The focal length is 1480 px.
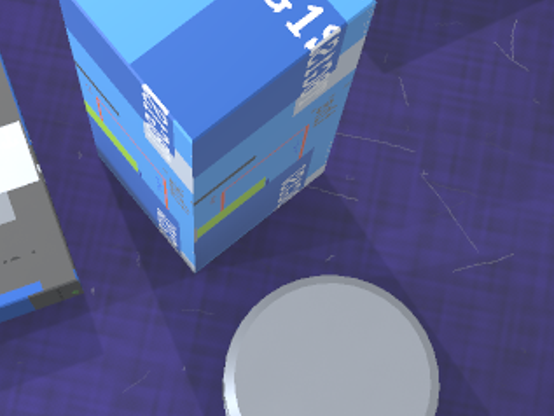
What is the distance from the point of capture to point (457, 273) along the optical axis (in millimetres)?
629

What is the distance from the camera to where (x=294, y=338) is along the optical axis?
1.914 ft

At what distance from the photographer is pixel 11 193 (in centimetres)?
59.6

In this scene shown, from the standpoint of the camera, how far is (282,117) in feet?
1.595
